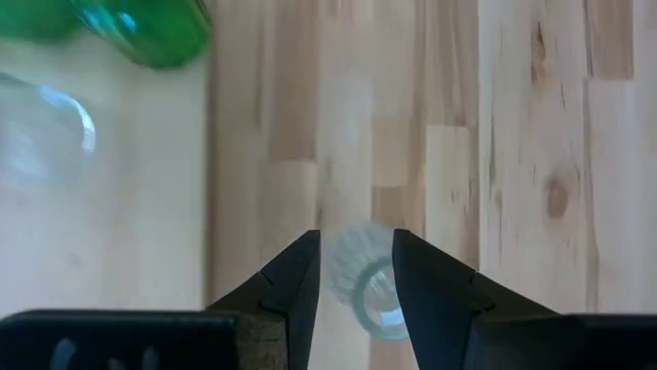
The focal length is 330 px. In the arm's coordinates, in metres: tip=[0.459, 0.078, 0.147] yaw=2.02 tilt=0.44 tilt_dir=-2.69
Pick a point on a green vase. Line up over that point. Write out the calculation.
Green vase: pixel (156, 29)
Where the gripper would land: (345, 231)
Error right in the image ≈ -0.107 m
Error up in the image ≈ 0.115 m
Image right, in the arm's axes = (cos(yaw), sin(yaw)) = (cos(2.02), sin(2.02)) = (-0.434, 0.901)
Image up, in the arm's axes = (-sin(yaw), cos(yaw)) = (-0.901, -0.434)
Move = error right × image right + error up × image up = -0.107 × (-0.434, 0.901) + 0.115 × (-0.901, -0.434) = (-0.057, -0.146) m
New position = tip + move = (0.459, 0.078) + (-0.057, -0.146) = (0.402, -0.068) m
Length of the move = √((-0.057)² + (-0.146)²) = 0.157 m
Lined up to begin with (within 0.02 m)? 0.157 ≥ 0.02, so no
